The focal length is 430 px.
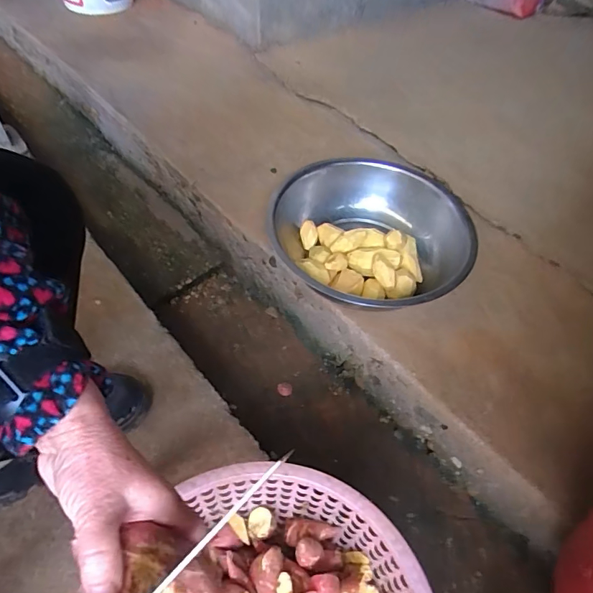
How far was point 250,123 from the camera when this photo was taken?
1102 mm

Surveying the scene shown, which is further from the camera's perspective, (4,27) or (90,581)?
(4,27)

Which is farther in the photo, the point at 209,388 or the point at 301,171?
the point at 301,171

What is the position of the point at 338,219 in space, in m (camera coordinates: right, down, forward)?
(0.093, -0.166, 0.934)

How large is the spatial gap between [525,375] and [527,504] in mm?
209

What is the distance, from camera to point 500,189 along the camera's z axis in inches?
41.62

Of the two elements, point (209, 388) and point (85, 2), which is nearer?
point (209, 388)

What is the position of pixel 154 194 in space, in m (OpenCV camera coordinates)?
(-0.356, -0.255, 1.123)

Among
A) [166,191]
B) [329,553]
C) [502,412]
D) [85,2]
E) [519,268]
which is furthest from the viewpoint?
[85,2]

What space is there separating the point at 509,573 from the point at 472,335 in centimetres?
39.3

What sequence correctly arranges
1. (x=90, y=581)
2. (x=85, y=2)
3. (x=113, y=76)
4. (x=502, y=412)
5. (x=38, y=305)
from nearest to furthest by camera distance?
(x=90, y=581)
(x=38, y=305)
(x=502, y=412)
(x=113, y=76)
(x=85, y=2)

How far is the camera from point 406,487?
733 mm

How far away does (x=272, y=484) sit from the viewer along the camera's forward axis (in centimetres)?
52.3

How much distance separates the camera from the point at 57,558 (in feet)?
1.798

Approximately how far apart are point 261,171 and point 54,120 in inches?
28.85

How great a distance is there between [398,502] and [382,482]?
42mm

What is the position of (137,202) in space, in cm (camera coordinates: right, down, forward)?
(-39.8, -23.4, 111.9)

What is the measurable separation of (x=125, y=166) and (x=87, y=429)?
107.5 cm

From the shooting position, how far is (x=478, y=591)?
641mm

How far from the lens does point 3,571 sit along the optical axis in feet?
1.762

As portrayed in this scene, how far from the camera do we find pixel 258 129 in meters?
1.088

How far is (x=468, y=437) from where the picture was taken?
666 millimetres

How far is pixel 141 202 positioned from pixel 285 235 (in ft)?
1.501
